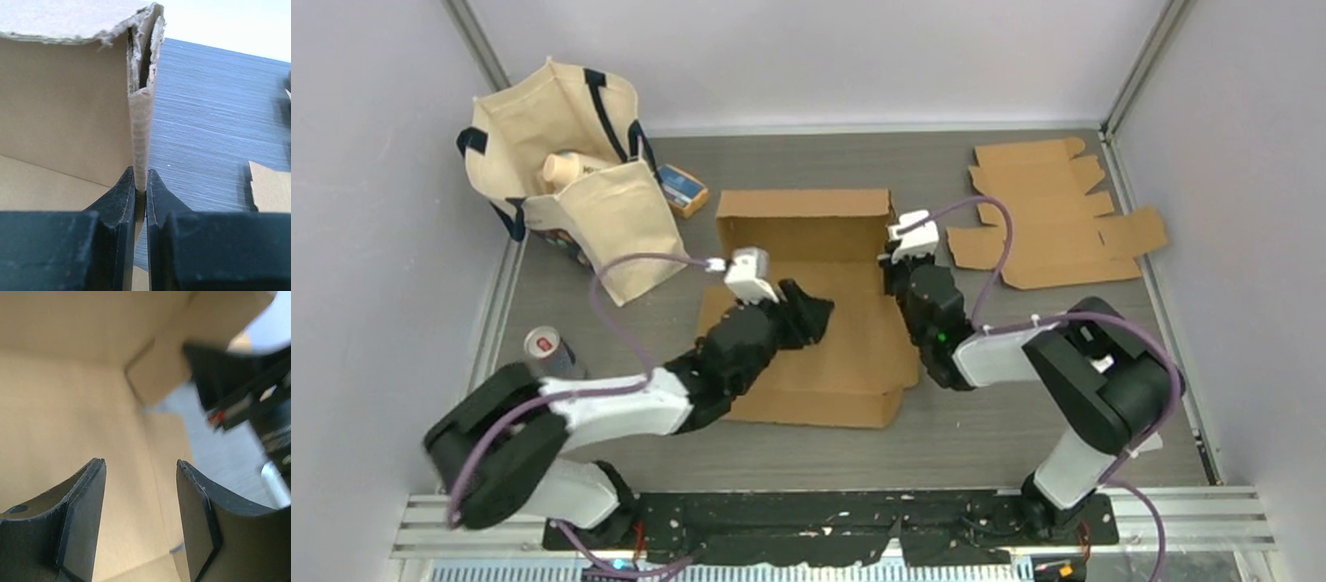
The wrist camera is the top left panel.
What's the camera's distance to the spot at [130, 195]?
~10.0 cm
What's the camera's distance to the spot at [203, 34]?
~45.0 cm
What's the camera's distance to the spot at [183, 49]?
~41.6 cm
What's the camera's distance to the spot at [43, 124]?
~20.7 cm
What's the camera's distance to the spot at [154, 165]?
~27.9 cm
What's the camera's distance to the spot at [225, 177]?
~27.9 cm
